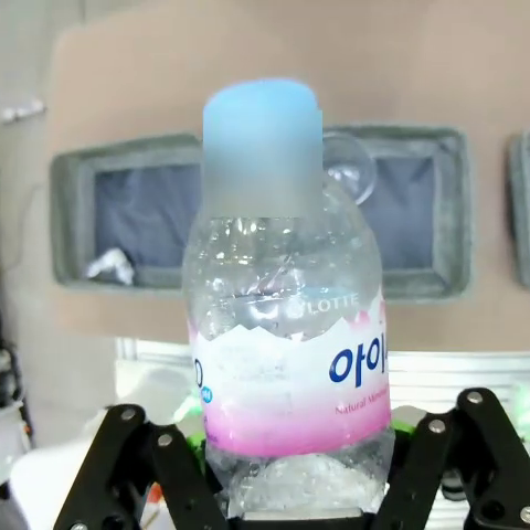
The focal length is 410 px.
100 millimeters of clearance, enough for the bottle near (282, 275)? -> Yes.
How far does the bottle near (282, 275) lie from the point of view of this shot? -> Around 10.0 centimeters.
